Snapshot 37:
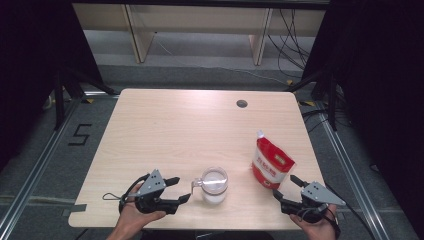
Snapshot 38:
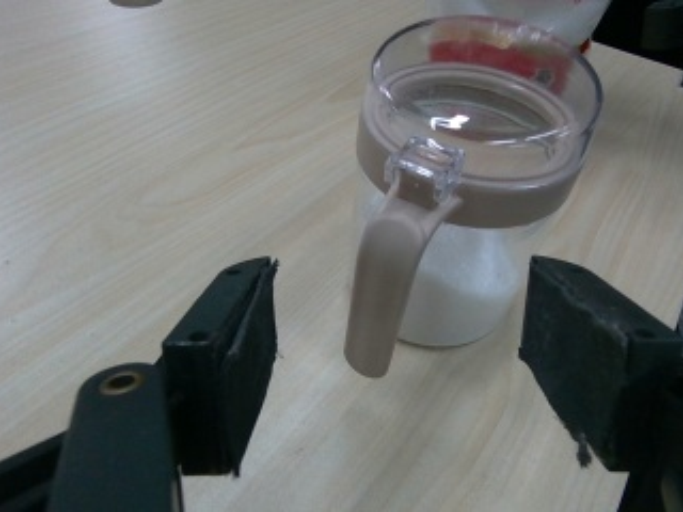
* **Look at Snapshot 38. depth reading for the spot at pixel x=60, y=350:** 197 mm.
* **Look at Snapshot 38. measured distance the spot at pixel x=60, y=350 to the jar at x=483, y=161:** 183 mm.
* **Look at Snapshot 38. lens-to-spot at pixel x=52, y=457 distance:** 64 mm.
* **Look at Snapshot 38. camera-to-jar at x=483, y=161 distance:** 139 mm.
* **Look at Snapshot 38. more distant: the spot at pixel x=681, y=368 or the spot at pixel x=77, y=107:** The spot at pixel x=77, y=107.
